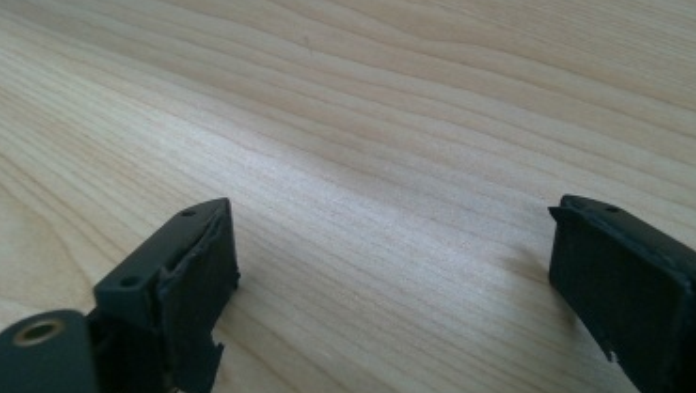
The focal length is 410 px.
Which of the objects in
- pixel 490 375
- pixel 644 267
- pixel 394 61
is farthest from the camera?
pixel 394 61

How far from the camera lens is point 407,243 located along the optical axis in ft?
0.357

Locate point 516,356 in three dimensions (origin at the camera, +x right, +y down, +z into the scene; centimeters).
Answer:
(4.0, 3.8, 9.5)

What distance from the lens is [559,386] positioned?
3.63 inches

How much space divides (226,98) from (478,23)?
0.094m

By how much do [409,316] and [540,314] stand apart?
0.033m

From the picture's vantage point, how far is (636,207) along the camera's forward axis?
112 millimetres

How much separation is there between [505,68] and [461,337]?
9.1 cm

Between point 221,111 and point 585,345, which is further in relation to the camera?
point 221,111

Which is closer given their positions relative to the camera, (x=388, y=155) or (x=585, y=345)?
(x=585, y=345)

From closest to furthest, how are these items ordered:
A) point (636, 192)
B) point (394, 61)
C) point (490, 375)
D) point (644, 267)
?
point (644, 267) → point (490, 375) → point (636, 192) → point (394, 61)

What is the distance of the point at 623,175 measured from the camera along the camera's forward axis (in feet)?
0.383

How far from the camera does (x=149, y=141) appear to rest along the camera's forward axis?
12.6 centimetres

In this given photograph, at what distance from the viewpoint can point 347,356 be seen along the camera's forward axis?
0.316ft

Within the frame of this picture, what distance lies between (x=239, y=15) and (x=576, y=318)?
14.7cm

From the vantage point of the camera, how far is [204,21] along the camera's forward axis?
150mm

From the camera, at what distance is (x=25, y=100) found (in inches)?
5.29

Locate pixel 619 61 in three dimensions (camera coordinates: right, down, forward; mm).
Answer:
(94, -47, 137)

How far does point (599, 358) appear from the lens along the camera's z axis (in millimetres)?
95

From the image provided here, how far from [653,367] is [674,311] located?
0.037ft

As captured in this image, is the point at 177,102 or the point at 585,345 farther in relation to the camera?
the point at 177,102

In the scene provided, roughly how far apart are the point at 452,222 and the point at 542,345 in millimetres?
37

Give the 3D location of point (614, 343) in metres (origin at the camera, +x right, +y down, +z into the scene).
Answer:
(0.048, 0.026, 0.072)
